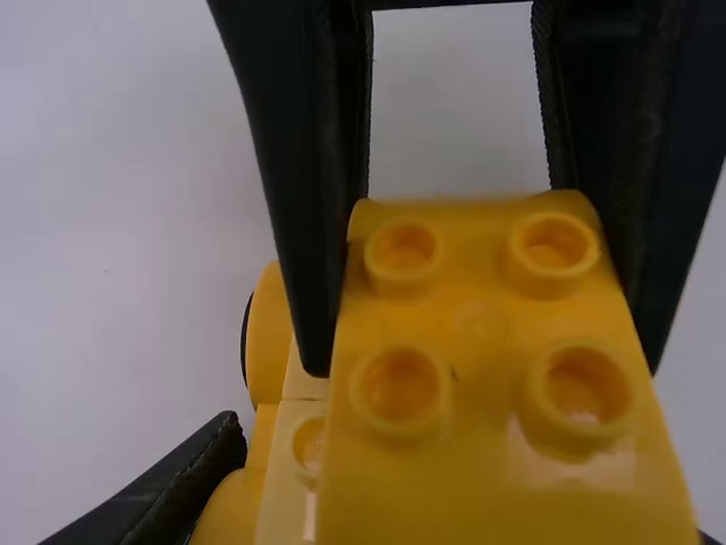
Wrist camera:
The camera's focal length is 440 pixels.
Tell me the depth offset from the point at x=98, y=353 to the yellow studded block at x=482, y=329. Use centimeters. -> -6.5 cm.
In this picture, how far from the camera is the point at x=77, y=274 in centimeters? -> 13.3 cm.
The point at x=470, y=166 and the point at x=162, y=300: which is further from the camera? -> The point at x=470, y=166.
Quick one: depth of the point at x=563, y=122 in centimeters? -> 7.4 cm.
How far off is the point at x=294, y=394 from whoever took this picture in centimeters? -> 7.1 cm.
